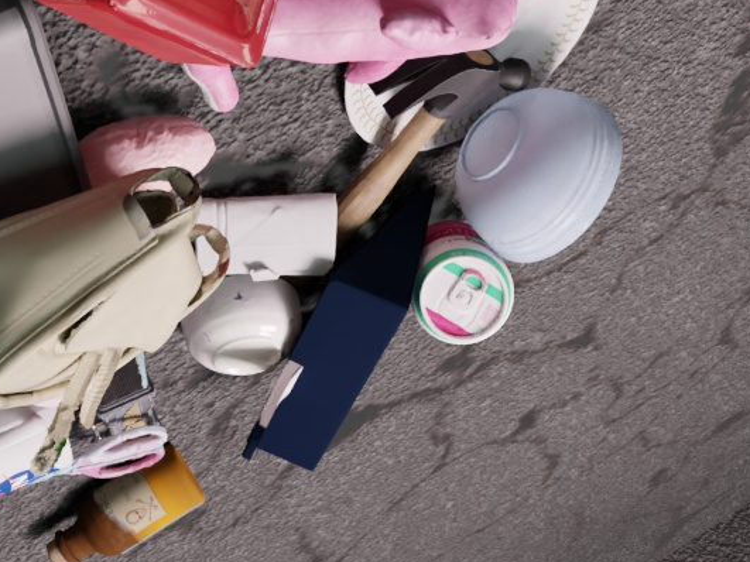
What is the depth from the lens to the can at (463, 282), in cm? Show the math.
Opposite edges: (463, 221), (463, 345)
Actual span across the line of sight ≈ 11.0 cm
Span in pixels = 345 − 221 = 124 px
Focal length ≈ 1300 px
Depth = focal length × actual span ÷ span in pixels = 1300 × 11.0 ÷ 124 = 115.3 cm
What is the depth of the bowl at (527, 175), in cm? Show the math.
Opposite edges: (538, 87), (537, 262)
Actual span across the line of sight ≈ 14.3 cm
Span in pixels = √((538 − 537)² + (262 − 87)²) = 175 px
Depth = focal length × actual span ÷ span in pixels = 1300 × 14.3 ÷ 175 = 106.2 cm
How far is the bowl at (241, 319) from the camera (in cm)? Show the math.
Opposite edges: (181, 325), (301, 325)
Actual span across the line of sight ≈ 10.3 cm
Span in pixels = 301 − 181 = 120 px
Depth = focal length × actual span ÷ span in pixels = 1300 × 10.3 ÷ 120 = 111.6 cm
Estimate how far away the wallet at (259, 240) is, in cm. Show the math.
Opposite edges: (197, 220), (337, 214)
Actual span across the line of sight ≈ 11.2 cm
Span in pixels = √((337 − 197)² + (220 − 214)²) = 140 px
Depth = focal length × actual span ÷ span in pixels = 1300 × 11.2 ÷ 140 = 104.0 cm
